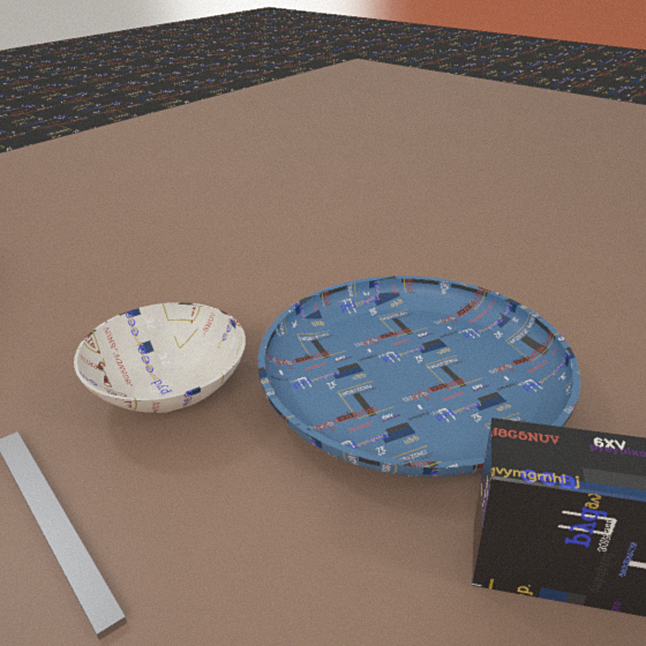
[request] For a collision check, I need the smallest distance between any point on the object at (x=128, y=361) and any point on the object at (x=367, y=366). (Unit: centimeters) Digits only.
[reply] 1.0
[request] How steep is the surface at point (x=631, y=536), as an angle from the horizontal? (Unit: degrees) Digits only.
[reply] 90
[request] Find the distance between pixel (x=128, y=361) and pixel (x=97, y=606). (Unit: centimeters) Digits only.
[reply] 15.3
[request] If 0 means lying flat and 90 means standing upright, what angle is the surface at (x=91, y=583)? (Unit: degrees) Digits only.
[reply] 0
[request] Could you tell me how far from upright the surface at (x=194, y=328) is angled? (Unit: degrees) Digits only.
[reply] 39
